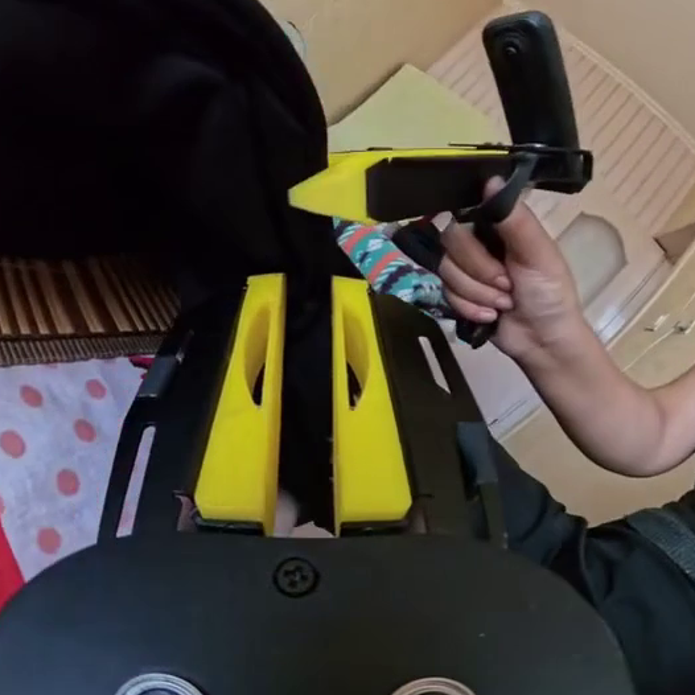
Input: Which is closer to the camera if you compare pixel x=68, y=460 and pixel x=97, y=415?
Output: pixel x=68, y=460
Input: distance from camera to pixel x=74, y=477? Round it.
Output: 11 cm
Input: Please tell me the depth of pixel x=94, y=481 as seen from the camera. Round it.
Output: 12 cm
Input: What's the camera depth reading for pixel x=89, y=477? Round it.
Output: 12 cm
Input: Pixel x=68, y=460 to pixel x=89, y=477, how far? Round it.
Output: 1 cm
